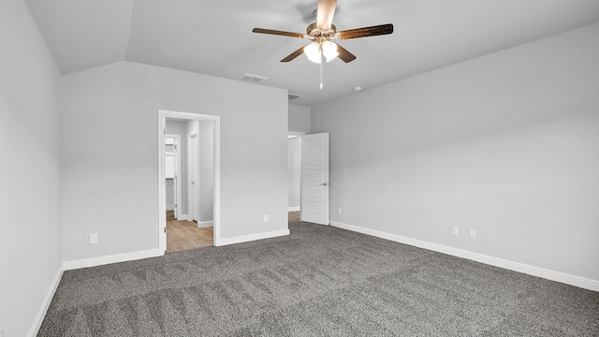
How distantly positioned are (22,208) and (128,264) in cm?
194

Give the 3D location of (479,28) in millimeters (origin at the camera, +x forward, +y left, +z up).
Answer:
(3021, -1908, 1482)

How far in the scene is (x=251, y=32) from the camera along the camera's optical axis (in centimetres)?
306

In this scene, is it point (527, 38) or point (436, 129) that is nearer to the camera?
point (527, 38)

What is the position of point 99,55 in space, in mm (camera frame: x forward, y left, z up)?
(3350, 2346, 1324)

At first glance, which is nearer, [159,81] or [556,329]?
[556,329]

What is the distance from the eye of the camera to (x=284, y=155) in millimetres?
5344

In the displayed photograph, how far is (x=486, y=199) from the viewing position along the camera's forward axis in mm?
3801

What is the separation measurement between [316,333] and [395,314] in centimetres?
76

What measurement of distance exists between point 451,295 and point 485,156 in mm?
1969

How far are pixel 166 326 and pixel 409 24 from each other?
355 cm

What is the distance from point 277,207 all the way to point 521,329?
12.3 ft

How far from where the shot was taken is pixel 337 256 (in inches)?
159

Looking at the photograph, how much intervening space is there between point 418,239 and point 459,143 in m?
1.62

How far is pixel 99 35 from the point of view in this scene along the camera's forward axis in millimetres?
2838

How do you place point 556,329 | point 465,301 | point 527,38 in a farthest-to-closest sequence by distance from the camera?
point 527,38, point 465,301, point 556,329

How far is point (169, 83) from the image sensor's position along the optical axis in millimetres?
4195

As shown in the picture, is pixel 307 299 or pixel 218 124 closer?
pixel 307 299

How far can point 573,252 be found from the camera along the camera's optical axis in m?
3.12

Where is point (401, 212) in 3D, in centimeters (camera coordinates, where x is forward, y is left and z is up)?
(486, -173, -76)

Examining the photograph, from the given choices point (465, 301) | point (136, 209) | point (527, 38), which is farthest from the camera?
point (136, 209)

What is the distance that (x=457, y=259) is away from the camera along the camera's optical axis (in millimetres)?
3920

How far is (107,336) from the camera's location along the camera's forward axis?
2146 millimetres
